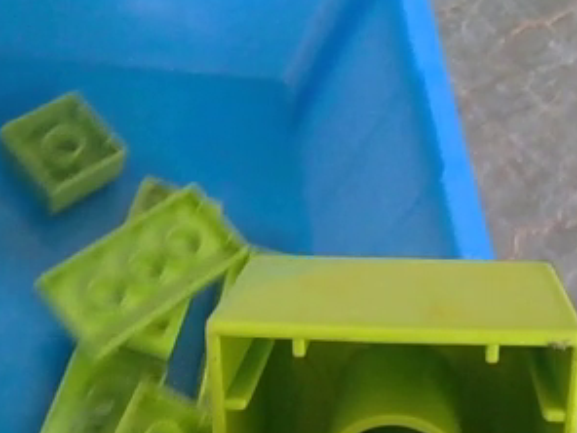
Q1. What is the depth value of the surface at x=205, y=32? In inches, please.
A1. The surface at x=205, y=32 appears at a camera distance of 12.9 in.

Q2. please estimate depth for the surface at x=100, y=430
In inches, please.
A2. In camera coordinates, the surface at x=100, y=430 has a depth of 10.0 in.

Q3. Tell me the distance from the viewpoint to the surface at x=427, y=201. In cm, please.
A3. The distance from the camera to the surface at x=427, y=201 is 23.4 cm.

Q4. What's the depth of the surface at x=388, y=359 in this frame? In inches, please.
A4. The surface at x=388, y=359 is at a depth of 2.9 in.

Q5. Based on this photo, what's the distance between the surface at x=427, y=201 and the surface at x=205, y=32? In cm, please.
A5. The estimated distance from the surface at x=205, y=32 to the surface at x=427, y=201 is 14.2 cm.

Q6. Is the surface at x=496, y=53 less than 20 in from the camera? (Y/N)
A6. Y.

